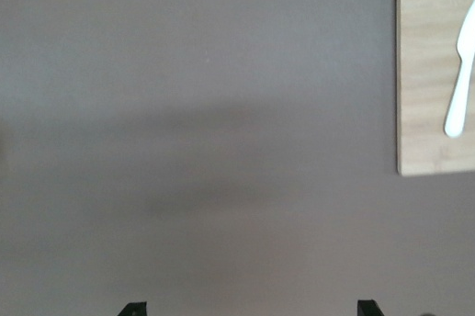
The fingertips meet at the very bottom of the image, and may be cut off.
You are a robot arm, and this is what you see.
Along the line the hand is pointing, how far ahead of the fingertips does the bamboo cutting board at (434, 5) lie?

Roughly 284 millimeters

Along the line the hand is pointing, how far ahead of the fingertips does the white knife at (469, 37) lie?

Roughly 287 millimeters

Exercise: find the lateral displacement from the fingertips to the bamboo cutting board.

Right 202 millimeters

In the gripper's own coordinates, how far up or down is the white knife at (469, 37) from its approach axis?

Up 198 millimeters

Before grasping the white knife at (469, 37), does the gripper need to go left? (Y/N)

N

How far should the fingers shift up or down, in the wrist frame, to be in line with the bamboo cutting board?

Up 233 millimeters

